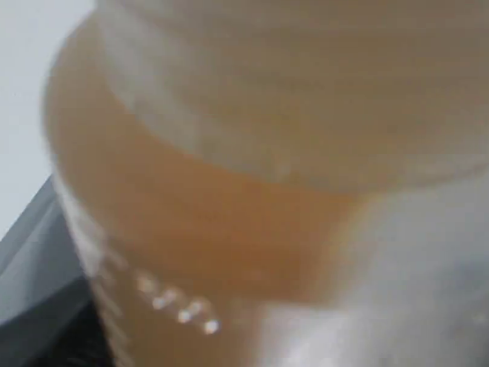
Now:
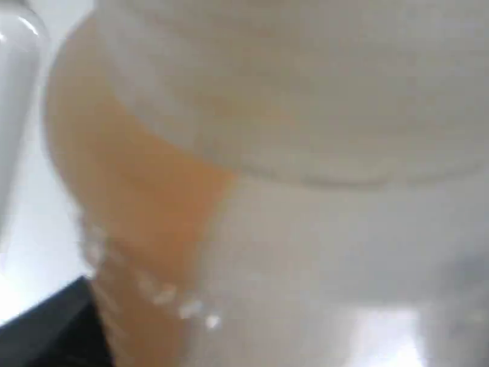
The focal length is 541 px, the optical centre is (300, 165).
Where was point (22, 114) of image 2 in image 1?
out of view
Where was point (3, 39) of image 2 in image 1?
out of view
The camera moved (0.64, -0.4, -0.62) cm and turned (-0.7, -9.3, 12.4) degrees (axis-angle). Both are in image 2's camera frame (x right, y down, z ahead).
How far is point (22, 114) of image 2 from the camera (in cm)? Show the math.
Match in image 1: out of view, so can't triangulate
Depth ≈ 30.5 cm
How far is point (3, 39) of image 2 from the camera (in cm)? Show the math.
Match in image 1: out of view, so can't triangulate
Depth ≈ 26.9 cm
